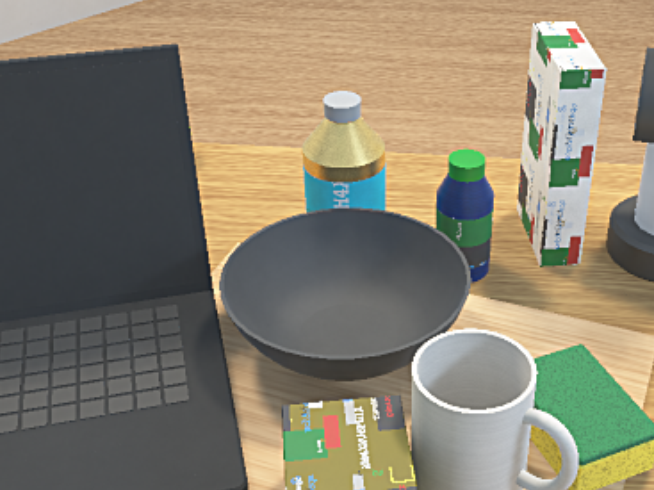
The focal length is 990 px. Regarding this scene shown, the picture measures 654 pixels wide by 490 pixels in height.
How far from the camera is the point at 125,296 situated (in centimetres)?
79.9

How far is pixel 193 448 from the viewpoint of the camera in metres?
0.669

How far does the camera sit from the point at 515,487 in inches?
24.31

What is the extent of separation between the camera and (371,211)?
2.647 ft

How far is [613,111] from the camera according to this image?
9.074ft

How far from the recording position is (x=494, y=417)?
1.859 ft

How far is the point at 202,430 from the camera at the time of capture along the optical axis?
682 millimetres

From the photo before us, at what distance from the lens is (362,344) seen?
29.87 inches
